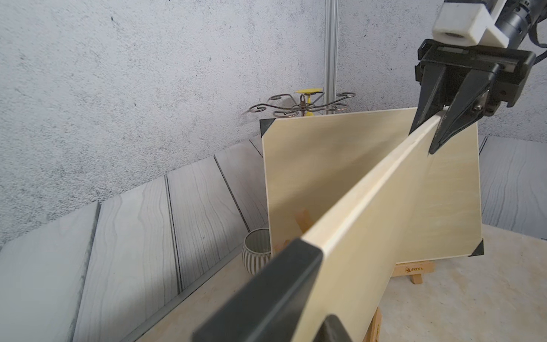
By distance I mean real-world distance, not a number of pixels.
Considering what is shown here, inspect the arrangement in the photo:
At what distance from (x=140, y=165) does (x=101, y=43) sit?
18.7 cm

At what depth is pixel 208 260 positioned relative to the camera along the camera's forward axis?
59.3 cm

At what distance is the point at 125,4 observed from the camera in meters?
0.398

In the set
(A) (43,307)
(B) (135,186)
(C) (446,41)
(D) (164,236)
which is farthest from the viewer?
(D) (164,236)

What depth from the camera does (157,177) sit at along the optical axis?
482 mm

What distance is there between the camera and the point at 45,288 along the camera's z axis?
0.346 metres

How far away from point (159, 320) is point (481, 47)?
2.048ft

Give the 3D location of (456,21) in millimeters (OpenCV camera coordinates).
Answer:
(143, -110, 203)

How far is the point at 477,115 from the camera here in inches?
10.38

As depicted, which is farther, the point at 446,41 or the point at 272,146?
the point at 272,146

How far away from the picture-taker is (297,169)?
47.5cm

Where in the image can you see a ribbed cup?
[256,252]

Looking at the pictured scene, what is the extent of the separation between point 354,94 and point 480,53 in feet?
2.108

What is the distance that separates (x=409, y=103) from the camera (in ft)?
2.583

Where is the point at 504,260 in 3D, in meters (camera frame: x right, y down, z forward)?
(0.511, 0.185, 0.556)

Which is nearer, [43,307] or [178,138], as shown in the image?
[43,307]

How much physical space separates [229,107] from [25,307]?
0.477 metres

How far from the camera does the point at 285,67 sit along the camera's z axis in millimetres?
738
